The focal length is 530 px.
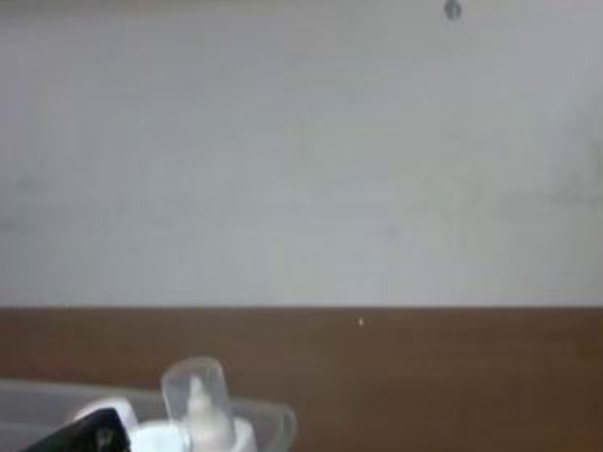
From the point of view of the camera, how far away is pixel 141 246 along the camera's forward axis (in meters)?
0.716

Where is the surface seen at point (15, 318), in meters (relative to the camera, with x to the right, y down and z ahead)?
(-0.367, 0.122, 0.751)

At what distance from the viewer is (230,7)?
59.8 centimetres

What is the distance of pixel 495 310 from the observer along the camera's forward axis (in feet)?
1.973

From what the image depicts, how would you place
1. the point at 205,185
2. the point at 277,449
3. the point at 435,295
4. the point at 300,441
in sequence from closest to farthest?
the point at 277,449 < the point at 300,441 < the point at 435,295 < the point at 205,185

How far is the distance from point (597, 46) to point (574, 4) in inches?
1.89

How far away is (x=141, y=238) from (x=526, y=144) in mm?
483

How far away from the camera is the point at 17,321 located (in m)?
0.738

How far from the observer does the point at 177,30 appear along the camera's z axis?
2.042 ft

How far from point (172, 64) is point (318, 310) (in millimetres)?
332

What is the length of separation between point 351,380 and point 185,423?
26.3 centimetres

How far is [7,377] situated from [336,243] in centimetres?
37.5

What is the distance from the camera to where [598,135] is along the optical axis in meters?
0.523

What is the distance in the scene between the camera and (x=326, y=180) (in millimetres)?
623

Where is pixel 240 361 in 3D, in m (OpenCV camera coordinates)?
(-0.061, 0.141, 0.566)

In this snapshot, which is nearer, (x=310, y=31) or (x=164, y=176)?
(x=310, y=31)

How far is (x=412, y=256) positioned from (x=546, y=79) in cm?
24.4

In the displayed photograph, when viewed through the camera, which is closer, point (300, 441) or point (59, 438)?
point (59, 438)

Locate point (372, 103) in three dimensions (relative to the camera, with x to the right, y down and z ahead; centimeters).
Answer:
(8.0, -13.4, 58.3)

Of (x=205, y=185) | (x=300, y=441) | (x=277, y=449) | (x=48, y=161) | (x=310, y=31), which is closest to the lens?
(x=277, y=449)

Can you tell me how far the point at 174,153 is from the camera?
0.666 metres

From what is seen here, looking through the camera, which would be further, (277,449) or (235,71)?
(235,71)

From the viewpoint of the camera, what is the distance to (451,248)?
0.603 meters
